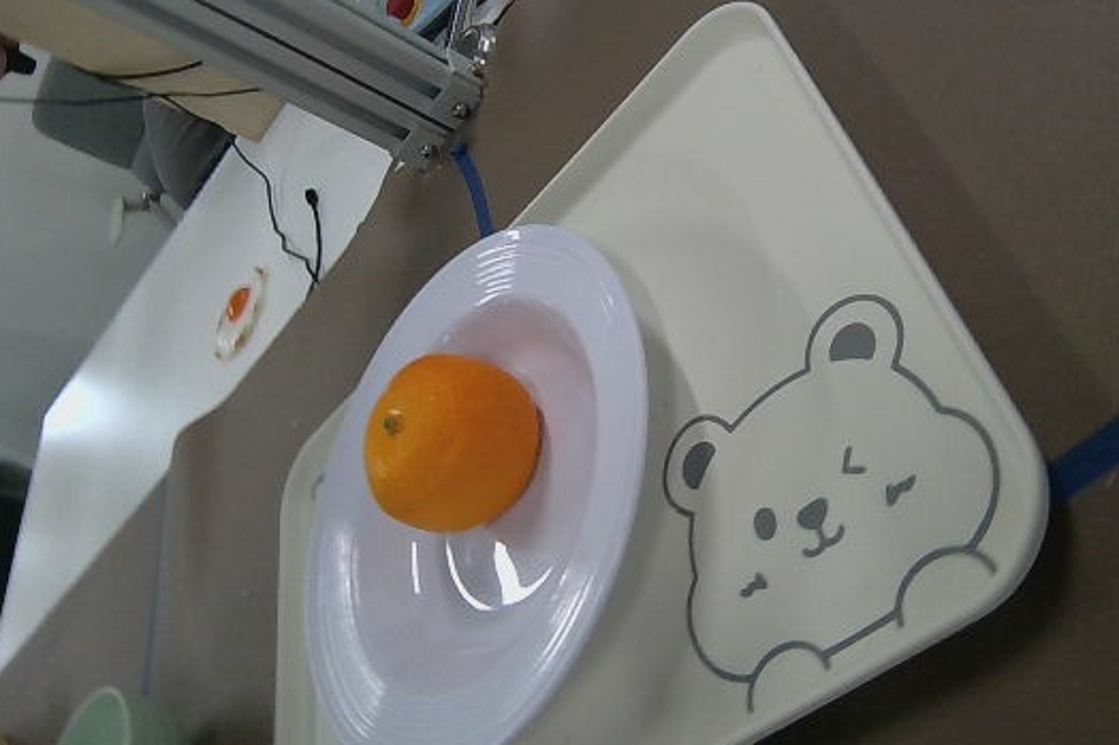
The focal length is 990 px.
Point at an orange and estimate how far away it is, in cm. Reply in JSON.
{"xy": [455, 428], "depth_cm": 38.9}
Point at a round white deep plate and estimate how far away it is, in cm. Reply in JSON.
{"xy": [440, 635], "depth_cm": 43.2}
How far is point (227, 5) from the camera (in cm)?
50.7
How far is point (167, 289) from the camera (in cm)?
134.9
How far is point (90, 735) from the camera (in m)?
0.571
